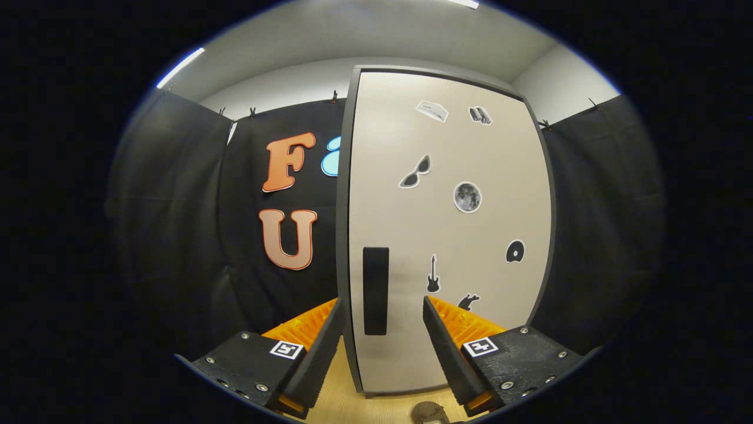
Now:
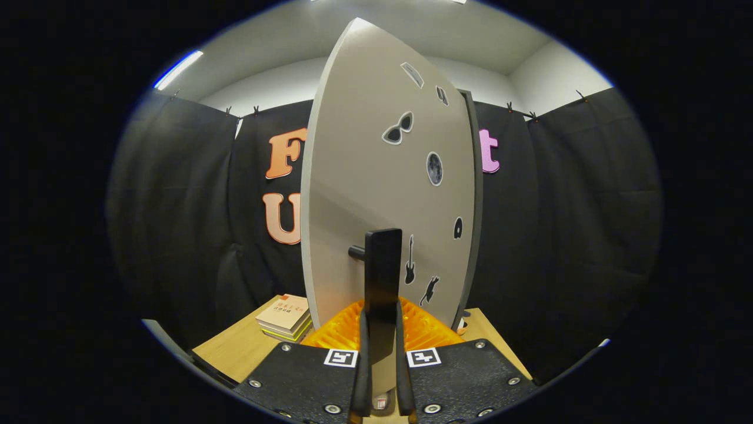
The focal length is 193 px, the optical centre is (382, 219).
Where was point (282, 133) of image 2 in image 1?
[282, 139]
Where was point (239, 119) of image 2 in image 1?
[233, 122]
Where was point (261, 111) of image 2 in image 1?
[258, 114]
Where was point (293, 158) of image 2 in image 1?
[295, 167]
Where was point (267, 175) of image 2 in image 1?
[264, 188]
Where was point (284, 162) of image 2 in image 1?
[285, 172]
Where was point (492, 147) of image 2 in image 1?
hidden
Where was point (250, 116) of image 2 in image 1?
[246, 119]
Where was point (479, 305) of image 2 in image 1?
hidden
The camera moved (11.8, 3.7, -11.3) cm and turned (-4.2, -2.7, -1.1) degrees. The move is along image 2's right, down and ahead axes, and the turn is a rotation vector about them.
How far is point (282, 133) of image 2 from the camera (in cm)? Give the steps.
Same point in image 1: (282, 139)
Lens distortion: too large to triangulate
Depth by eye: about 87.2 cm
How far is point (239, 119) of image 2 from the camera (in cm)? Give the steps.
Same point in image 1: (233, 122)
Lens distortion: too large to triangulate
Depth by eye: about 88.9 cm
